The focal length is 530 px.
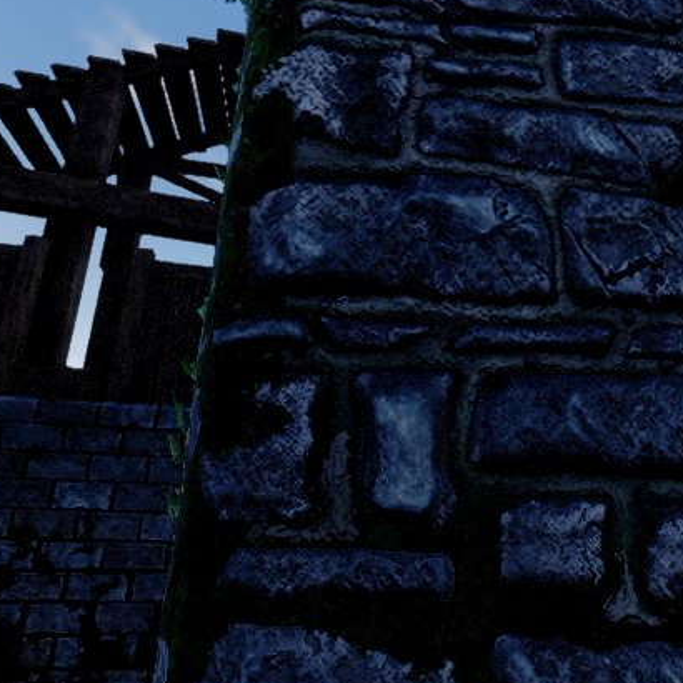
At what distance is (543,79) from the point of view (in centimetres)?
237

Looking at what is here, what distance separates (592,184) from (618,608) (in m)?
1.64

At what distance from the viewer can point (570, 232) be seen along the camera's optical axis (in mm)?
2090

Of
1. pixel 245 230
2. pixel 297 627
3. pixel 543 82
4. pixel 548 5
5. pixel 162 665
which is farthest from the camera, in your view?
pixel 548 5

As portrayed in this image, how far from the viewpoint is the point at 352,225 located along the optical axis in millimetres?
2090

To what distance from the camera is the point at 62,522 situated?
11.9ft

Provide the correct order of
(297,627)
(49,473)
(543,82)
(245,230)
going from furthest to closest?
(49,473) → (543,82) → (245,230) → (297,627)

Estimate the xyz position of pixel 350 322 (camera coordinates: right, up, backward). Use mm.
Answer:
(45, 64, -1947)

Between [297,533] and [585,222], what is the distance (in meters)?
1.64

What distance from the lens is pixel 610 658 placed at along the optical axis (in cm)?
154

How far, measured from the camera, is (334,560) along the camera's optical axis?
1.66 metres

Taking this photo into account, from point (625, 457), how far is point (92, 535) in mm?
3311

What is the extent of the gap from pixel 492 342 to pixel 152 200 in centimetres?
513

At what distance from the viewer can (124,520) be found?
366cm

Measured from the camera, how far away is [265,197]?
220 centimetres

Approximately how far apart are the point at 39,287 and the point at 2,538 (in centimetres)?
291

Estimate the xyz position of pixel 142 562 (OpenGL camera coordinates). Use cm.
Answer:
(-128, -146, -358)

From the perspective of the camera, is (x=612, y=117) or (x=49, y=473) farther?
(x=49, y=473)

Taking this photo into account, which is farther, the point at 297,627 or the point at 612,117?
the point at 612,117

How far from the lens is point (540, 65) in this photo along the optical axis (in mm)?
2395

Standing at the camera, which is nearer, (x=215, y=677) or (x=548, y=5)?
(x=215, y=677)

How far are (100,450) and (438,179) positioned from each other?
2955mm

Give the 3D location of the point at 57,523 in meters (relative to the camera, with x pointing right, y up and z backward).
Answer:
(-1.81, -1.20, -3.62)
